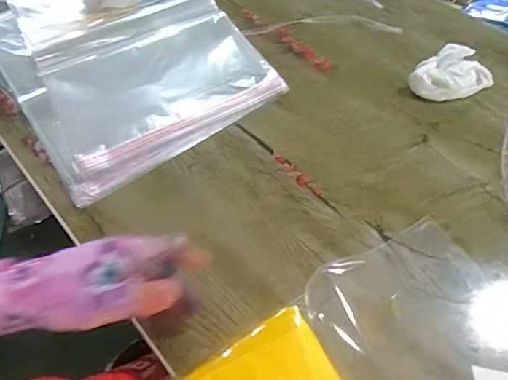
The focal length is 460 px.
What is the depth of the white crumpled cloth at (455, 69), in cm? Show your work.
Endpoints: (413, 93), (475, 50)
Physical span ≈ 9.3 cm
Span in pixels = √((475 - 413)² + (93 - 50)²) = 75 px
Distance from the camera = focal length × physical span / span in pixels = 460 × 9.3 / 75 = 57.0 cm
